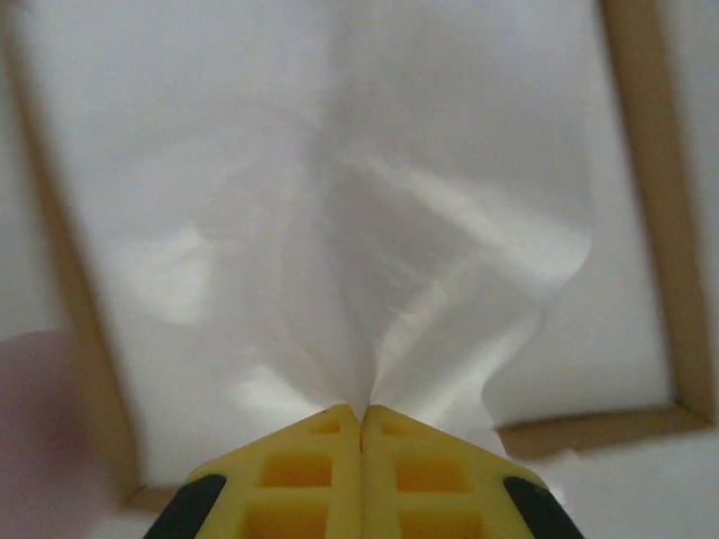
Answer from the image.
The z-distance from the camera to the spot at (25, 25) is 0.158 m.
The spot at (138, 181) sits 0.161 m from the camera.
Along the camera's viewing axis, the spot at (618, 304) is 0.143 m out.
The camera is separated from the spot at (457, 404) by 0.145 m.
